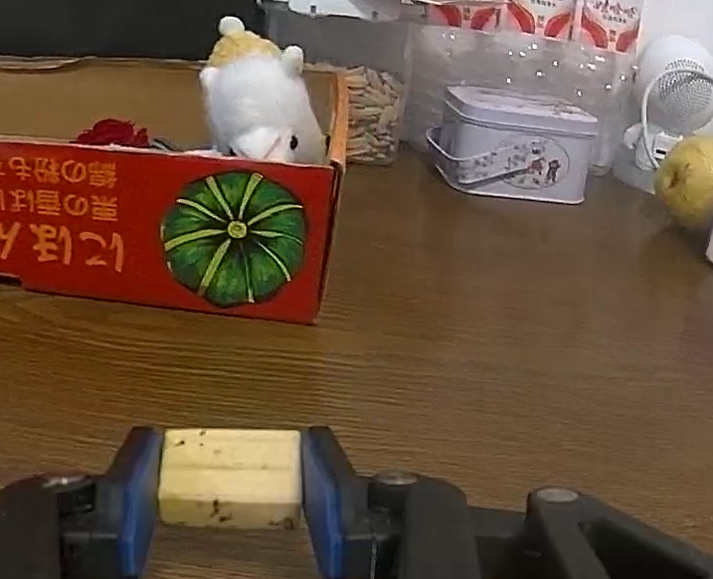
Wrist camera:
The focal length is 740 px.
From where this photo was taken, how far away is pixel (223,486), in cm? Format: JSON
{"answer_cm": 13}
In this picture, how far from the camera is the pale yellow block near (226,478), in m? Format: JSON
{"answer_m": 0.13}
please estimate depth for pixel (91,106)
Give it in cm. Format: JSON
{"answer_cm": 49}
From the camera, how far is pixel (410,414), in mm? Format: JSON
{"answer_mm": 265}
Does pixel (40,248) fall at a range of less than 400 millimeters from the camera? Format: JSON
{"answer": true}
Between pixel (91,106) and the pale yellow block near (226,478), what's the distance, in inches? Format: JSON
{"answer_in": 17}
